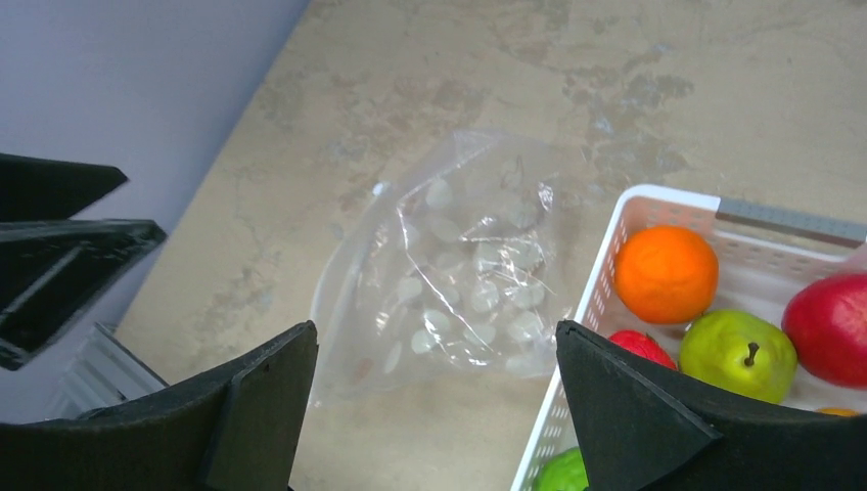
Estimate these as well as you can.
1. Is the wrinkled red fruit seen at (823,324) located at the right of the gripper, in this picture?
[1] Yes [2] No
1
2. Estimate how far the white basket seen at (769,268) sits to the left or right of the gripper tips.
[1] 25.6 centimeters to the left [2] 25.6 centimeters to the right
2
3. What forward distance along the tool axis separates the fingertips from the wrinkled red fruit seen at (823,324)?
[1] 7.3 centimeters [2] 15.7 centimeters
1
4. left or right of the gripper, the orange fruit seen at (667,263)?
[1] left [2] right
2
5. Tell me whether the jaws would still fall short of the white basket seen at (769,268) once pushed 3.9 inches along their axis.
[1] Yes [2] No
1
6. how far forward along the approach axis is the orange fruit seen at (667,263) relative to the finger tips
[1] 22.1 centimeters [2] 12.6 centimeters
2
